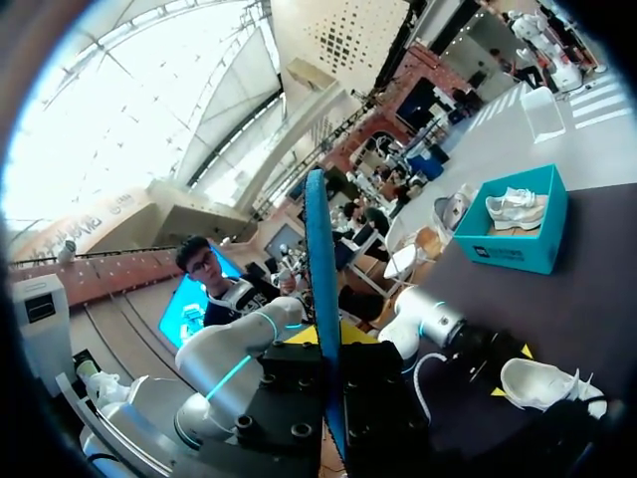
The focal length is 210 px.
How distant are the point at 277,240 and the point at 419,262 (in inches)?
236.06

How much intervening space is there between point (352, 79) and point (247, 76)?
12.227 feet

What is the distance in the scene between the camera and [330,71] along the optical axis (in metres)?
5.968

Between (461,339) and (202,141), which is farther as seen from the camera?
(202,141)

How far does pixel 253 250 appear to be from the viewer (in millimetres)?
7418

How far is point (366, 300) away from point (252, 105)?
768.4 cm

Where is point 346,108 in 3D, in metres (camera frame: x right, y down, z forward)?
(0.509, -5.148, 6.679)

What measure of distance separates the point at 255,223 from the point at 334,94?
5.918 m

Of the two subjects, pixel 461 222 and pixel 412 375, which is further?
pixel 461 222

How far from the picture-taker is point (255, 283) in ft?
3.521

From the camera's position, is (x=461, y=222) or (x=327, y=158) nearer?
(x=461, y=222)

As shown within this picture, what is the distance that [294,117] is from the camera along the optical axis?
262.28 inches

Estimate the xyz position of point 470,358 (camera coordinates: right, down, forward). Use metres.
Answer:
(0.271, 0.224, 0.304)

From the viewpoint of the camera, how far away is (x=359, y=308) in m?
2.283

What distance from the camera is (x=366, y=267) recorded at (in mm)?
3906

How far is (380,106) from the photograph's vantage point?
604.5 cm

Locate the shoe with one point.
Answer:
[542,382]

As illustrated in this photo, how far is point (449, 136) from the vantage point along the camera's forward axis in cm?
503.4

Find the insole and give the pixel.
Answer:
(320, 259)
